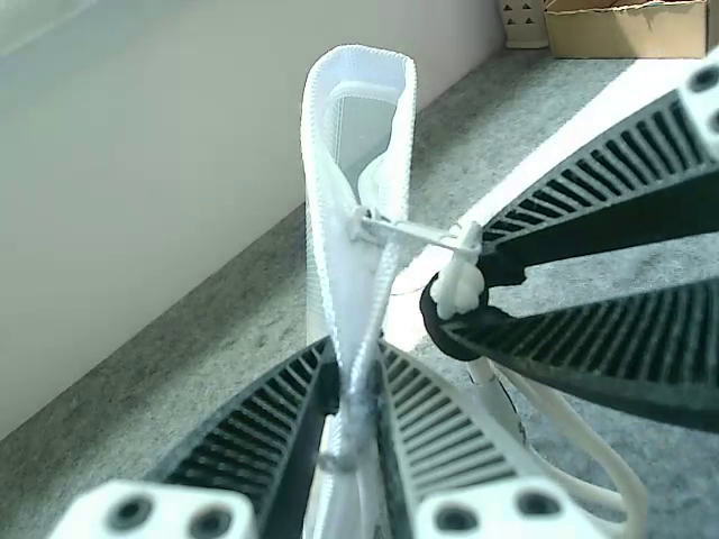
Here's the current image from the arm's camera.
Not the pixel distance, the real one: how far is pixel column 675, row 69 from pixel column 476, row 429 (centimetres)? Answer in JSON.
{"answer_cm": 44.1}

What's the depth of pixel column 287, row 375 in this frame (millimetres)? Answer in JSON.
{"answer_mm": 118}

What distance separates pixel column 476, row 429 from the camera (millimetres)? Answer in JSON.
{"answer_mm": 92}

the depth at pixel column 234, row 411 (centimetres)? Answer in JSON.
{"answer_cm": 10.4}

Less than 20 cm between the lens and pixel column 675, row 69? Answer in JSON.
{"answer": false}

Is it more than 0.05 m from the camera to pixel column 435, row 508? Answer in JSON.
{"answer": true}

